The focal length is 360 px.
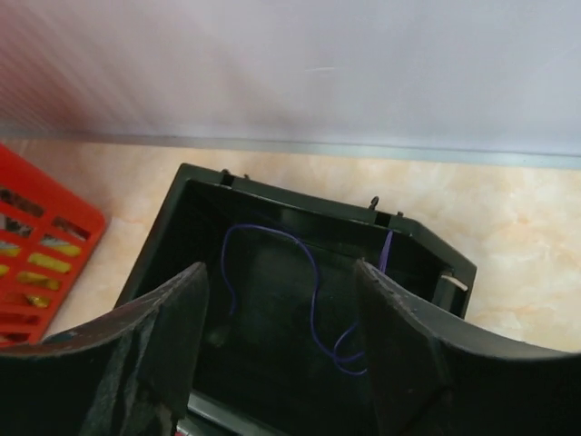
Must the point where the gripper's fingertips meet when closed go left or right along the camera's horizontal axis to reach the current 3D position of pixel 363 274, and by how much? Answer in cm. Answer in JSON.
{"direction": "right", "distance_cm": 3.1}

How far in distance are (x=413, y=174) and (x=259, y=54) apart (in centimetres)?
13.8

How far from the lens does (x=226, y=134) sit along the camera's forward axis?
1.049 feet

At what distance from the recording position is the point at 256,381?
0.781ft

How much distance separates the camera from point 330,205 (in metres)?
0.19

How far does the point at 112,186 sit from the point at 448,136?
28.7cm

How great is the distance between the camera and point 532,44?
0.18 metres

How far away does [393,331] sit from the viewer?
9.8cm

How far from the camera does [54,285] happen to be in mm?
272

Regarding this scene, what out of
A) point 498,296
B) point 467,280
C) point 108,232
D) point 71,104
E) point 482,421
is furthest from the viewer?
point 71,104

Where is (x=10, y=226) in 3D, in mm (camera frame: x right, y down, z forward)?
(-178, 4, 223)

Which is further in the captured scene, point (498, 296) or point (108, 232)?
point (108, 232)

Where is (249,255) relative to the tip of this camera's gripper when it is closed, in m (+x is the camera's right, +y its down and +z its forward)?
(-0.027, 0.006, 0.116)

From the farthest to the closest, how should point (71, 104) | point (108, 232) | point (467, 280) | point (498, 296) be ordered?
point (71, 104), point (108, 232), point (498, 296), point (467, 280)

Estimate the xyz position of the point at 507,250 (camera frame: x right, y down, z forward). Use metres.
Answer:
(0.143, 0.019, 0.232)

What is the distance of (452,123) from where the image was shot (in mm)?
250

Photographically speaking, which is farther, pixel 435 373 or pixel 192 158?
pixel 192 158

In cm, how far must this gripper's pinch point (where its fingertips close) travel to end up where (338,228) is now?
6.1

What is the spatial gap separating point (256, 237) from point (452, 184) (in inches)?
5.81

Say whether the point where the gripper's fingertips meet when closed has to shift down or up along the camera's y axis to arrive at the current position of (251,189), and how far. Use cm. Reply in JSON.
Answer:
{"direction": "up", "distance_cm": 3.8}

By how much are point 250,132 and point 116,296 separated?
175 mm

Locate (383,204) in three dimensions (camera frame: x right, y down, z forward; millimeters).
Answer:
(69, -12, 262)

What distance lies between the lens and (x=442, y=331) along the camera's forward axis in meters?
0.08

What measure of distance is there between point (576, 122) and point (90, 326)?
283 millimetres

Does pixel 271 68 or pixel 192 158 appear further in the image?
pixel 192 158

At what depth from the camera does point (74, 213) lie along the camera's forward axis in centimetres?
26.3
